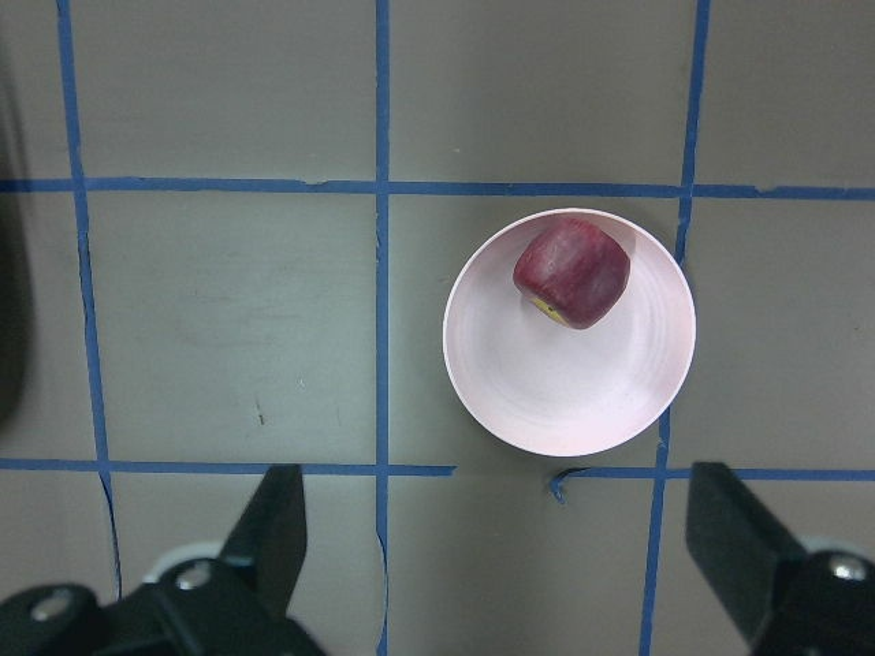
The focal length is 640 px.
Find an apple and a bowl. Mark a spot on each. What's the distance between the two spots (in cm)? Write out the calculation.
Apple: at (572, 269), depth: about 43.7 cm
Bowl: at (557, 390), depth: about 52.5 cm
Offset in the image plane: about 9.1 cm
Depth offset = 52.5 - 43.7 = 8.8 cm
Distance = sqrt(offset in the image plane^2 + depth offset^2) = sqrt(9.1^2 + 8.8^2) = 12.7 cm
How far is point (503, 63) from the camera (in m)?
0.479
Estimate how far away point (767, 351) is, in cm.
52.5
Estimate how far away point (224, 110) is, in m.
0.484
